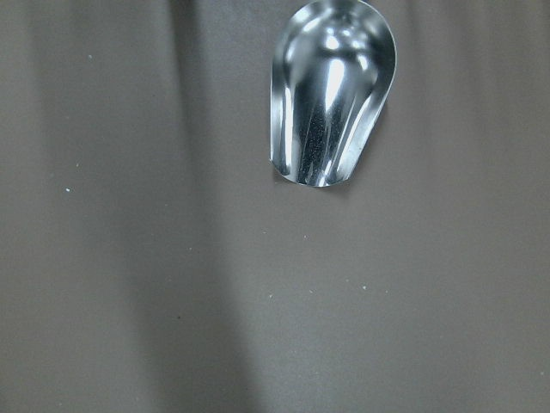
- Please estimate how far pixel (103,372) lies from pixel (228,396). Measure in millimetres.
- 113 mm
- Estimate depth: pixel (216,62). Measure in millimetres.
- 347 mm
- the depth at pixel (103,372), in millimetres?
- 352 mm
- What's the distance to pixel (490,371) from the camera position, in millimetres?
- 352 mm
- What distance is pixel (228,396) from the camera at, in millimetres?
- 353 mm
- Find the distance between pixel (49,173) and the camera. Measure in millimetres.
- 349 mm
